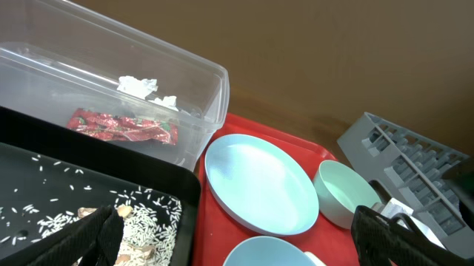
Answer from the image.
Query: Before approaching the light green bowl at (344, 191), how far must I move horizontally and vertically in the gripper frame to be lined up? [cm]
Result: Right 19.4 centimetres, down 21.2 centimetres
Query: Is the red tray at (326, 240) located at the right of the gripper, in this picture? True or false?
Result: True
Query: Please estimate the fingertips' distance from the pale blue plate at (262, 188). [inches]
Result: 10.8 inches
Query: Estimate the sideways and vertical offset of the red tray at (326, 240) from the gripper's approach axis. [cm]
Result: Right 12.7 centimetres, down 21.2 centimetres
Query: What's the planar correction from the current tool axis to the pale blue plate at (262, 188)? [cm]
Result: Right 3.8 centimetres, down 16.1 centimetres
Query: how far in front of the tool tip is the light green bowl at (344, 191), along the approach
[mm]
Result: 272 millimetres
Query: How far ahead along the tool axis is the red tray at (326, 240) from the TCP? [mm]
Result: 166 millimetres
